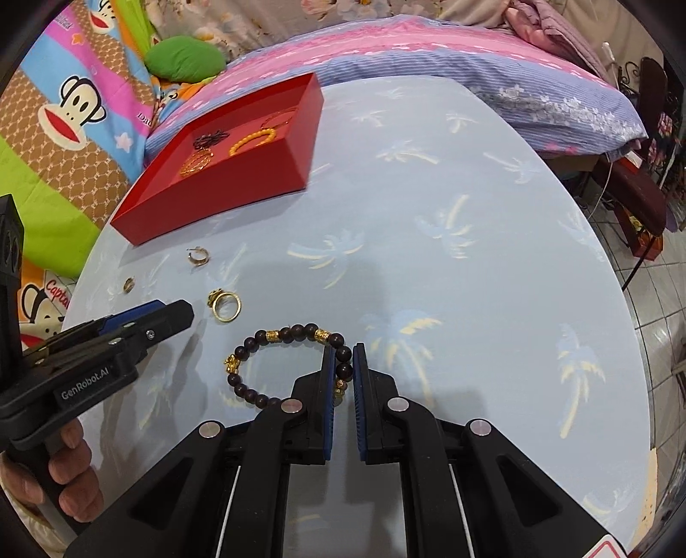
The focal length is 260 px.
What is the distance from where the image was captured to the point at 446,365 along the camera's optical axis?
4.67 inches

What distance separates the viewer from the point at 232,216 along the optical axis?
21.8cm

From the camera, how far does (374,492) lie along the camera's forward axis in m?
0.095

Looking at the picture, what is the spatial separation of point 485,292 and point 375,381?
0.082 meters

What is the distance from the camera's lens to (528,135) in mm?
365

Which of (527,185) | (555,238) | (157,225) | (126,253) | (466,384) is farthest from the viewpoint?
(126,253)

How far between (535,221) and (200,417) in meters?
0.253

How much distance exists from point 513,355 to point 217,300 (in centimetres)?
18.3

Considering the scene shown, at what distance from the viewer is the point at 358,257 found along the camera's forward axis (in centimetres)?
16.2

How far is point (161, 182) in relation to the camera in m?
0.296

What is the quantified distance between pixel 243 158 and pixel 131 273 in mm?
194

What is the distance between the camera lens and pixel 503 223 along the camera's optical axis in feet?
0.487

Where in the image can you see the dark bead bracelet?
[283,335]

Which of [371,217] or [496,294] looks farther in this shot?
[371,217]

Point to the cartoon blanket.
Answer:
(55, 142)

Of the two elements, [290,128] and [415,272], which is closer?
[415,272]

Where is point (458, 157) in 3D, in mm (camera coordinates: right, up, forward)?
(96, 111, 189)

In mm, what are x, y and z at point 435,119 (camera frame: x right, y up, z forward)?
(98, 180, 229)

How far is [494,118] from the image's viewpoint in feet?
0.713
